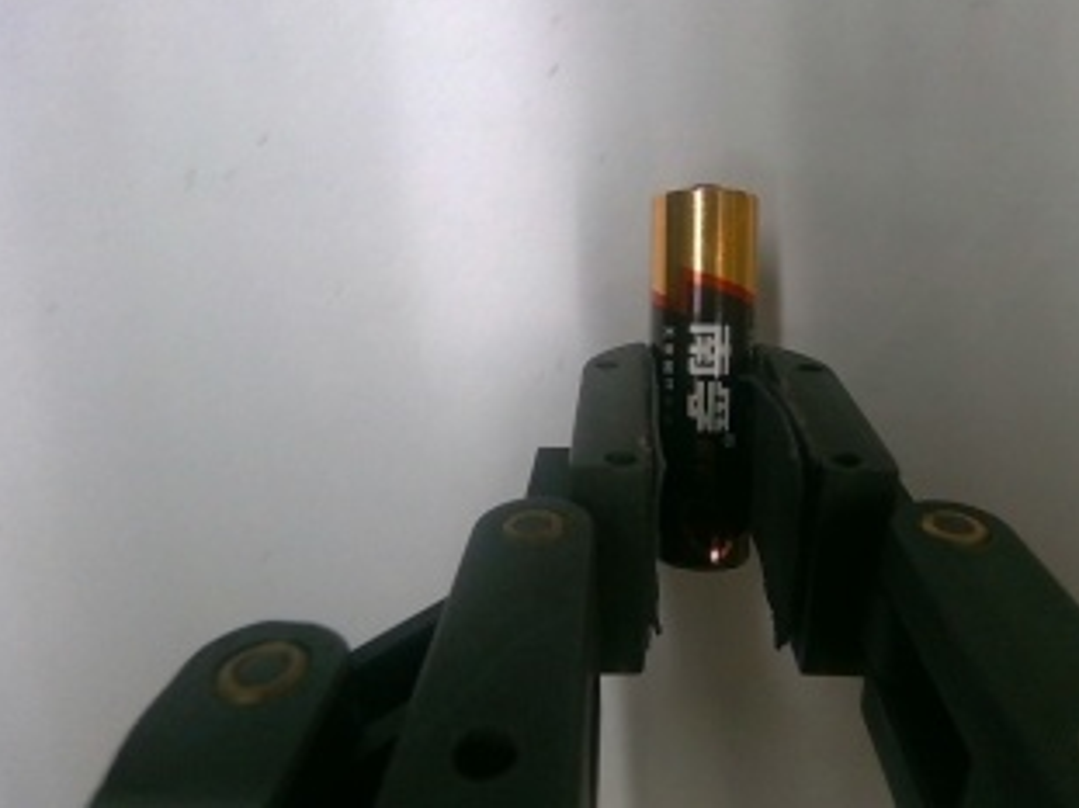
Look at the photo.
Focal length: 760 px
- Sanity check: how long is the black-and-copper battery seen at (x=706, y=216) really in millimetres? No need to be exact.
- The longest measurement of the black-and-copper battery seen at (x=706, y=216) is around 42 mm.
